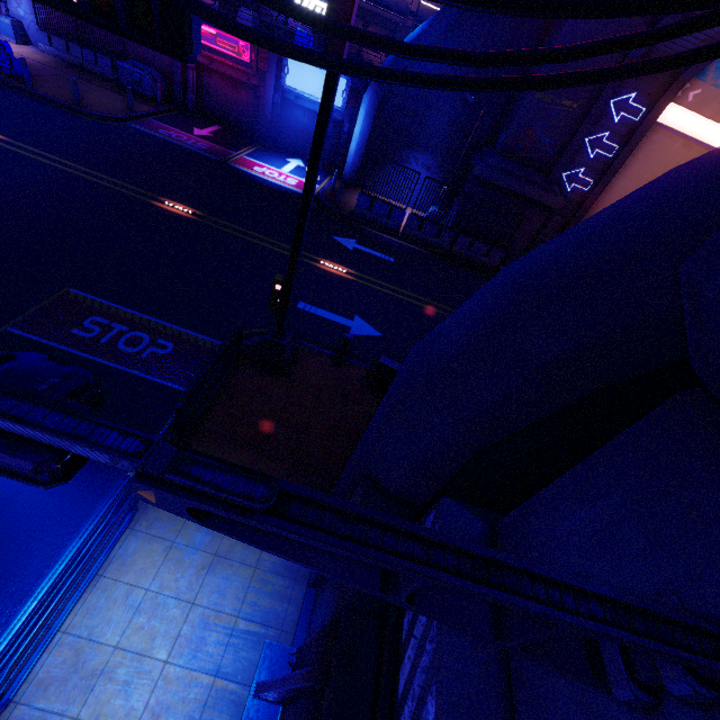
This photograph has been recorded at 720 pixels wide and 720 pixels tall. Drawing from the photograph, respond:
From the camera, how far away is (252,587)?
5832 millimetres

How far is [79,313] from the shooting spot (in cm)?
884

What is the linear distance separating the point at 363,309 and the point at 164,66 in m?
20.4

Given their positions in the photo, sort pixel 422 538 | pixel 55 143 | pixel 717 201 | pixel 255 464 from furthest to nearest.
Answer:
pixel 55 143, pixel 255 464, pixel 717 201, pixel 422 538

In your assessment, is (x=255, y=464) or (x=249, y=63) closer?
(x=255, y=464)

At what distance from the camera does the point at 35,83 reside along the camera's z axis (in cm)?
1719

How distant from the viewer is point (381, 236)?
57.6ft

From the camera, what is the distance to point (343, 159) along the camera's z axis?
21734mm

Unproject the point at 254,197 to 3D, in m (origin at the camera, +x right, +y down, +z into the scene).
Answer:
(-4.76, -7.36, 16.30)

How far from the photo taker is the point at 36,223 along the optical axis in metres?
10.6

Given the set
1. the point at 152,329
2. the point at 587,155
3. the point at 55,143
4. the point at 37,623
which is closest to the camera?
the point at 37,623

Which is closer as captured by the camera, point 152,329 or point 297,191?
point 152,329

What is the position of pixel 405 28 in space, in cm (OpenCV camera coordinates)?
(278, -2022, 2197)

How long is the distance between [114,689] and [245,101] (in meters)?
26.1

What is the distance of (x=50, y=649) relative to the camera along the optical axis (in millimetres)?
4691

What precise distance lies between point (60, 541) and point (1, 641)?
6.93 ft

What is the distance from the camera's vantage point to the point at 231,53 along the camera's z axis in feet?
63.3

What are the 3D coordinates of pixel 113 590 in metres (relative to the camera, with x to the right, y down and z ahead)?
(-3.63, 3.38, 5.29)

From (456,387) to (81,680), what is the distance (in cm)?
599

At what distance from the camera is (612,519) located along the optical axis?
6.67 feet

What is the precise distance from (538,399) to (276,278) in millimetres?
6106

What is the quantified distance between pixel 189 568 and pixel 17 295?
791 centimetres

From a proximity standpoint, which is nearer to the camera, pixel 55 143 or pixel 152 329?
pixel 152 329
